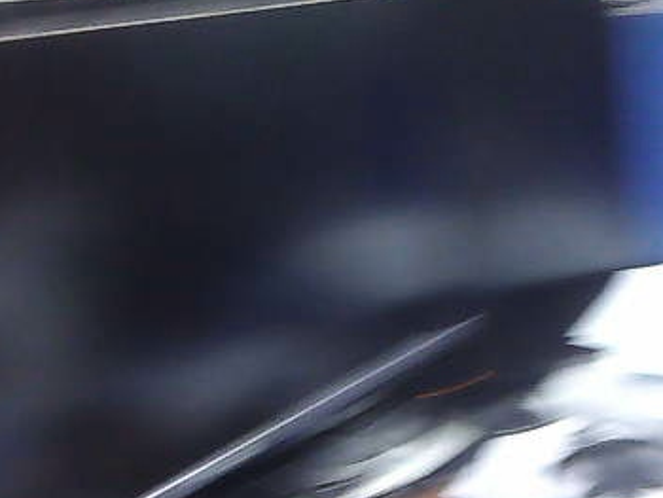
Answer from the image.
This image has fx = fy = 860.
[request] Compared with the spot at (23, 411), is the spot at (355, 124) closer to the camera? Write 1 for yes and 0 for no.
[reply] 0
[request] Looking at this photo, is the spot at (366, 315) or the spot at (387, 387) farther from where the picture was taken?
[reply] the spot at (387, 387)
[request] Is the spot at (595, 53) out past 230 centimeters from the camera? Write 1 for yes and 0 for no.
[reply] 0
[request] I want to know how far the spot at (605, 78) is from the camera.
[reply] 101.1 centimeters
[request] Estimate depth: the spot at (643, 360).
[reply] 98.1 centimeters
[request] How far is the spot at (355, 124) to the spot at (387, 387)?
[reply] 40.0 centimeters
